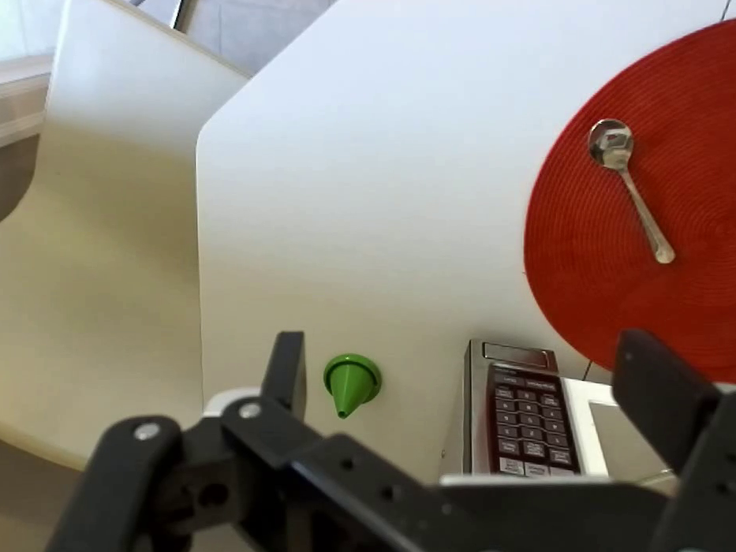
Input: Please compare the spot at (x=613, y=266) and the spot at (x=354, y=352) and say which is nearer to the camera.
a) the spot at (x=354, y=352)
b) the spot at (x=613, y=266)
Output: b
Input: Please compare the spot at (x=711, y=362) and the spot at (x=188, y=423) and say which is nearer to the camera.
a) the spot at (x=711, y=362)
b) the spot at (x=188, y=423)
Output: a
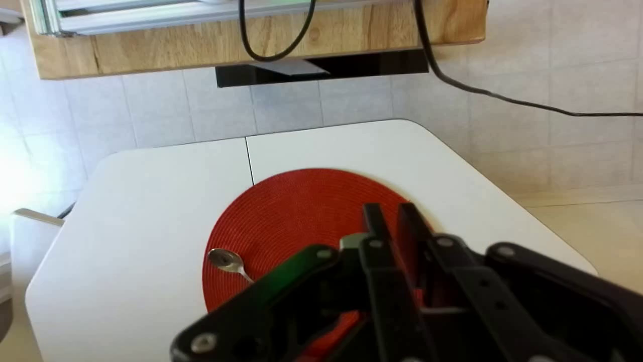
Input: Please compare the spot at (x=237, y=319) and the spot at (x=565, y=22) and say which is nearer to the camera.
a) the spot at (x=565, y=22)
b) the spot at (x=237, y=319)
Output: b
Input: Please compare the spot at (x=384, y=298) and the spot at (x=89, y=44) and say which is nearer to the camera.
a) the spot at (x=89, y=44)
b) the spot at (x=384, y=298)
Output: b
